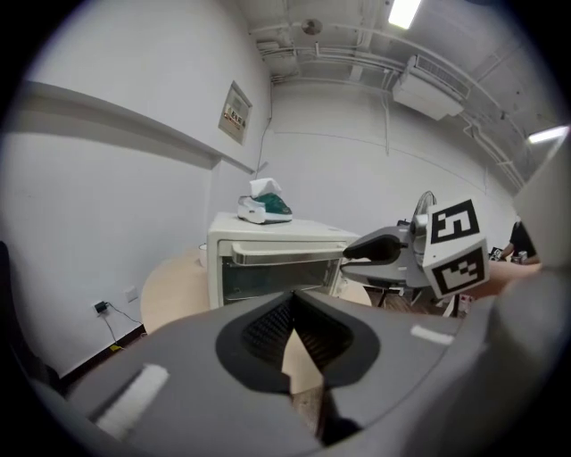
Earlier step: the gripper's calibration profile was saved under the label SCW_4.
Query: in the picture how much farther away the surface at <268, 141> is than the surface at <335, 286>
(Unit: meters)
Result: 1.32
Query: Which is at less depth: the handle bar @ <277, 253> or the surface at <269, 111>?
Result: handle bar @ <277, 253>
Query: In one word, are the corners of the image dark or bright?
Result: Dark
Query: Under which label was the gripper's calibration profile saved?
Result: SCW_4
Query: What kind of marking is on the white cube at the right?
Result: Black and white square fiducial markers
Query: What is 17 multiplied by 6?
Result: It is 102
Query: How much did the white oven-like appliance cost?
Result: Can't tell from the photo
Query: please estimate depth for the surface at <218, 145>
(Unit: meters)
Result: 0.98
